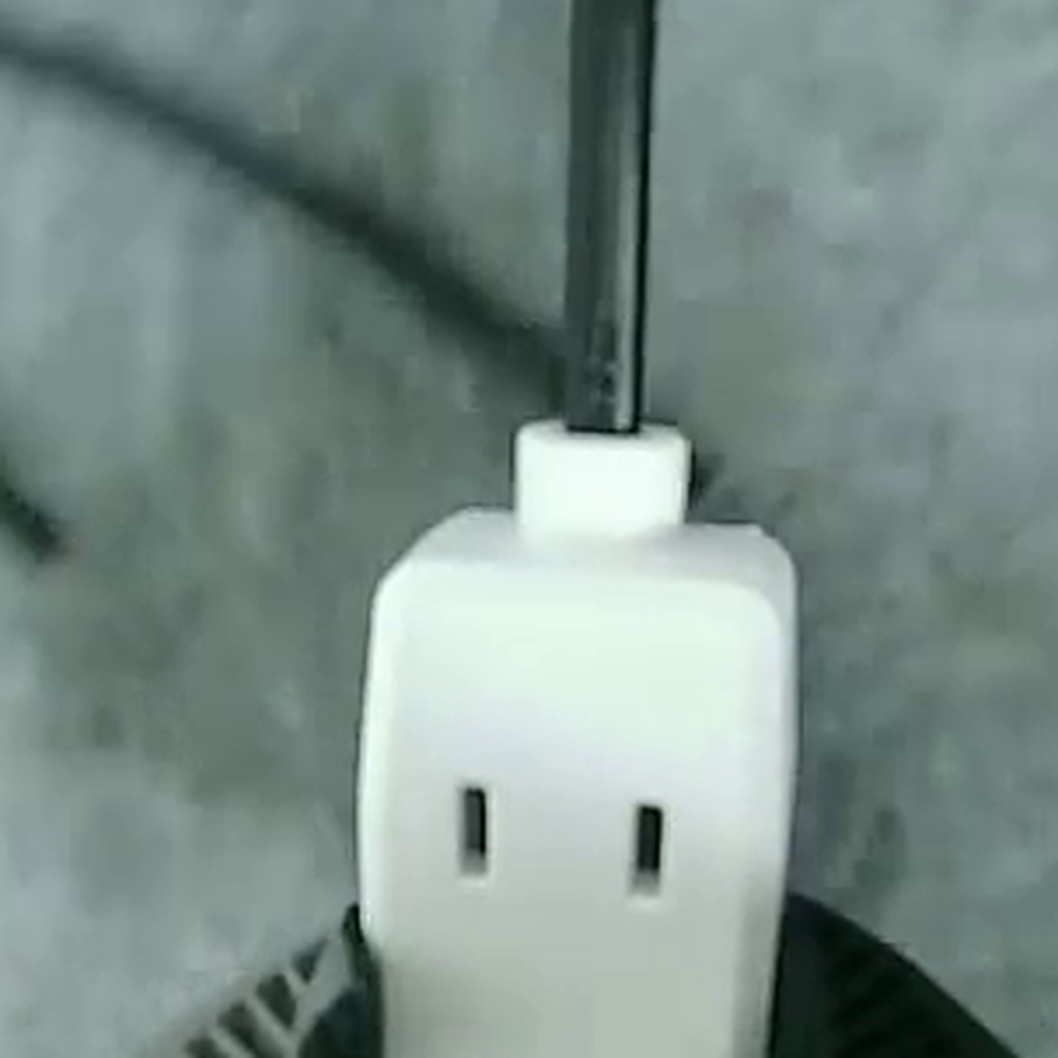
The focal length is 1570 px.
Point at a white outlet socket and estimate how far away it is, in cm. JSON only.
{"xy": [574, 696], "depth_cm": 10.5}
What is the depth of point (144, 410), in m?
0.14
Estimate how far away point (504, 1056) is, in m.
0.11
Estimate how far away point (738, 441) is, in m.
0.13
